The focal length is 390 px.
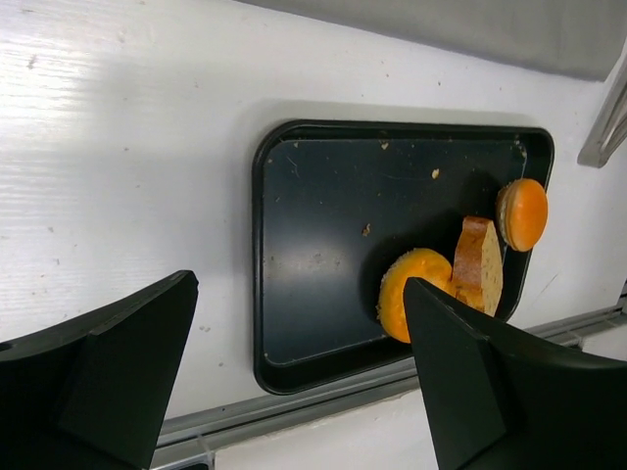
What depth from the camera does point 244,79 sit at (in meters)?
0.267

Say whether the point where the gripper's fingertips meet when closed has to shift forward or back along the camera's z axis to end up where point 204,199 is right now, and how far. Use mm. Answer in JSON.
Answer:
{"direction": "forward", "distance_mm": 131}

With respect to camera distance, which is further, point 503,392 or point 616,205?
point 616,205

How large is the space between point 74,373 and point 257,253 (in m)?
0.219

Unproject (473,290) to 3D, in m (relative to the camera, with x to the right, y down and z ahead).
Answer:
(0.155, 0.050, 0.371)

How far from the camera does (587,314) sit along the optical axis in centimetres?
62.9

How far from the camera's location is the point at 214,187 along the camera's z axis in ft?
0.923

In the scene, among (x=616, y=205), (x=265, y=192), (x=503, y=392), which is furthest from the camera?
(x=616, y=205)

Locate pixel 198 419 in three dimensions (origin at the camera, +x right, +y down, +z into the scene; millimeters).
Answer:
(-104, 164, 346)

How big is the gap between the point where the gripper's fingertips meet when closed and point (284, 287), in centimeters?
18.9

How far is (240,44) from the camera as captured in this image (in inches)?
10.19

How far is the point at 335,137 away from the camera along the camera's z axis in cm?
31.0

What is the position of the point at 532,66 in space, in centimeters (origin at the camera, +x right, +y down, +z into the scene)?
(21.7, -17.1, 37.8)

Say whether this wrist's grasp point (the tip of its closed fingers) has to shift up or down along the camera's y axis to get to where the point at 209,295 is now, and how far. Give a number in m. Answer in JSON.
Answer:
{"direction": "down", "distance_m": 0.028}

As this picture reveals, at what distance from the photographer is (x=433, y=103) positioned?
0.347 metres

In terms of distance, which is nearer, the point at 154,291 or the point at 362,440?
the point at 154,291

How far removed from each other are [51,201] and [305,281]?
0.651ft

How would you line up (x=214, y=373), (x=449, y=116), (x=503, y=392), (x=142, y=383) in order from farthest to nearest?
(x=449, y=116), (x=214, y=373), (x=142, y=383), (x=503, y=392)

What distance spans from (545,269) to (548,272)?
12mm

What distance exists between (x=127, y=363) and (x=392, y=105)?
0.973 feet

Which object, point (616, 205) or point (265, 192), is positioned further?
point (616, 205)

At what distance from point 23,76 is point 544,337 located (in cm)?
67.6

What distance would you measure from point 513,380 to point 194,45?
0.258 metres

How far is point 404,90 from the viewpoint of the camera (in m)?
0.329

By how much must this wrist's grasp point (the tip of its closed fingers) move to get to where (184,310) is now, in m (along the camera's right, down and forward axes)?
(-0.040, 0.009, -0.012)

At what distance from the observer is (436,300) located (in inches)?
4.54

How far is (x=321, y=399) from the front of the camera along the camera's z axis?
0.420 m
